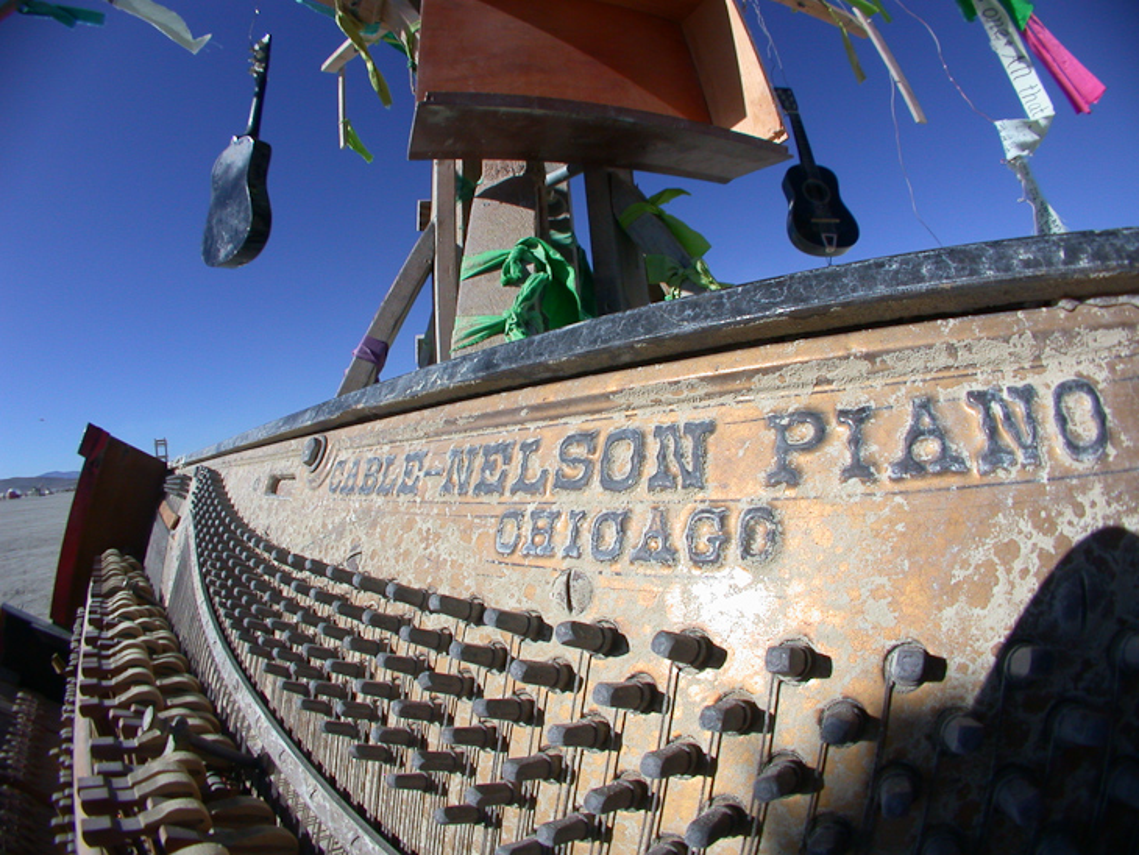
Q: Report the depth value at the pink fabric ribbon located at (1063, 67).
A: around 1.94 metres
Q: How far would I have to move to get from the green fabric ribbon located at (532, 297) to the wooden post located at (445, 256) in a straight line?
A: around 0.45 metres
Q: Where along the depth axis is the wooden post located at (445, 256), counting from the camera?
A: around 1.73 metres
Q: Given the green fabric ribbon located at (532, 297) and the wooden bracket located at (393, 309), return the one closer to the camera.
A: the green fabric ribbon
